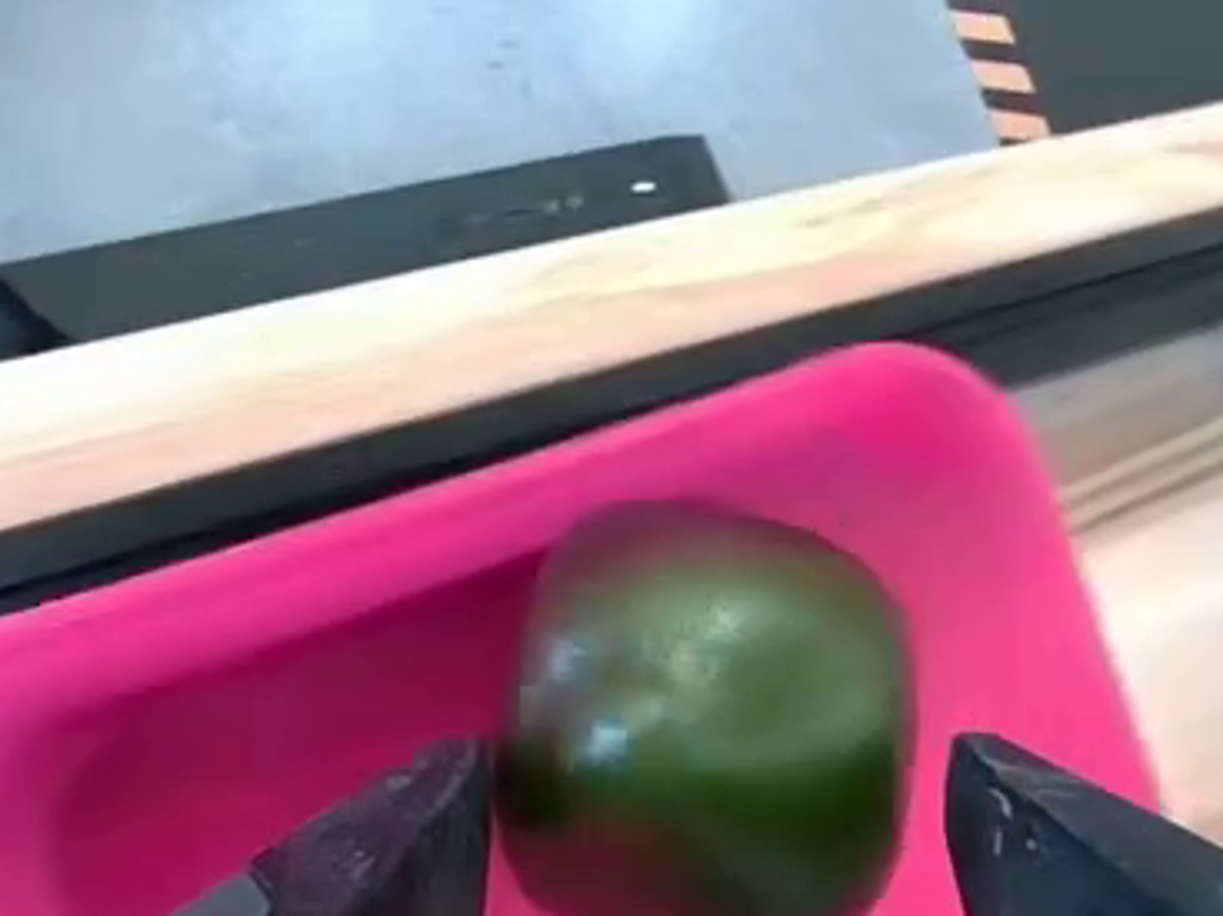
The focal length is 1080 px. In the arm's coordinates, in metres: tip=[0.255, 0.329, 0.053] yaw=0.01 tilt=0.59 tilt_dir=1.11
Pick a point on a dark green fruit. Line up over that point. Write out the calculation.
Dark green fruit: pixel (704, 777)
Spot straight below the gripper: (733, 789)
Gap right in the picture ≈ -0.006 m
Gap up in the picture ≈ 0.001 m
Picture right, in the arm's axes = (cos(yaw), sin(yaw)) = (cos(0.01), sin(0.01)) = (1.000, 0.010)
Picture up, in the arm's axes = (-sin(yaw), cos(yaw)) = (-0.010, 1.000)
Move = gap right × picture right + gap up × picture up = -0.006 × (1.000, 0.010) + 0.001 × (-0.010, 1.000) = (-0.006, 0.001) m
Goal = tip + move = (0.255, 0.329) + (-0.006, 0.001) = (0.249, 0.330) m
Distance to move = √((-0.006)² + 0.001²) = 0.006 m
Lined up to begin with (within 0.02 m)? 0.006 < 0.02, so yes
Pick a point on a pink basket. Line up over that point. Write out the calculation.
Pink basket: pixel (44, 771)
Spot straight below the gripper: (733, 789)
Gap right in the picture ≈ -0.074 m
Gap up in the picture ≈ 0.003 m
Picture right, in the arm's axes = (cos(yaw), sin(yaw)) = (cos(0.01), sin(0.01)) = (1.000, 0.010)
Picture up, in the arm's axes = (-sin(yaw), cos(yaw)) = (-0.010, 1.000)
Move = gap right × picture right + gap up × picture up = -0.074 × (1.000, 0.010) + 0.003 × (-0.010, 1.000) = (-0.074, 0.002) m
Goal = tip + move = (0.255, 0.329) + (-0.074, 0.002) = (0.181, 0.331) m
Distance to move = √((-0.074)² + 0.002²) = 0.074 m
Lined up to begin with (within 0.02 m)? 0.074 ≥ 0.02, so no
